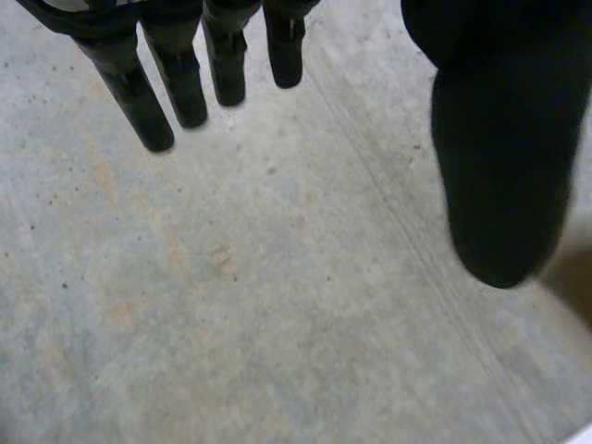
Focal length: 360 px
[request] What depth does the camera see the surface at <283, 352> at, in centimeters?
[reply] roughly 45.9 cm
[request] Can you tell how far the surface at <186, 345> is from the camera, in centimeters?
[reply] roughly 45.5 cm
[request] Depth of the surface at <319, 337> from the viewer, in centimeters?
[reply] roughly 46.5 cm
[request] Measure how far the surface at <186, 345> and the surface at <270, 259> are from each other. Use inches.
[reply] roughly 6.0 in
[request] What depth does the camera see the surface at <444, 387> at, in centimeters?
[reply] roughly 46.1 cm
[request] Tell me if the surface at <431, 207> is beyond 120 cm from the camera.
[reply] no
